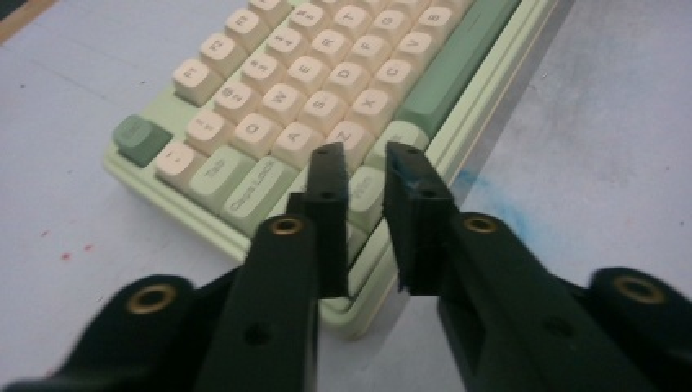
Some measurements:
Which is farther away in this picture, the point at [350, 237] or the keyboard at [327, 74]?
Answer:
the keyboard at [327, 74]
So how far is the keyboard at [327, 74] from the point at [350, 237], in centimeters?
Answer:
8.1 centimeters
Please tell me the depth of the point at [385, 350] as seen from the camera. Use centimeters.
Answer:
12.8 centimeters
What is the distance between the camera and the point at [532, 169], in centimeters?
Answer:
15.0 centimeters
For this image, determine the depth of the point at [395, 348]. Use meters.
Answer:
0.128 meters
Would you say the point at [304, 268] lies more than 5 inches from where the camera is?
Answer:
no
